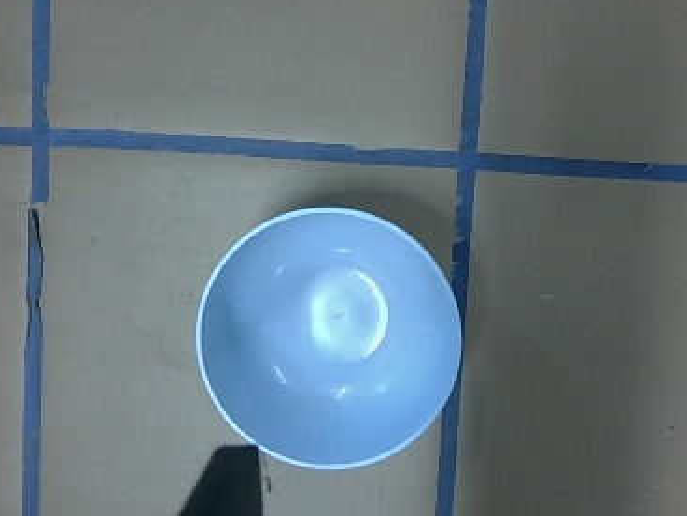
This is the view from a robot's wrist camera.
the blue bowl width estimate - 13.9 cm
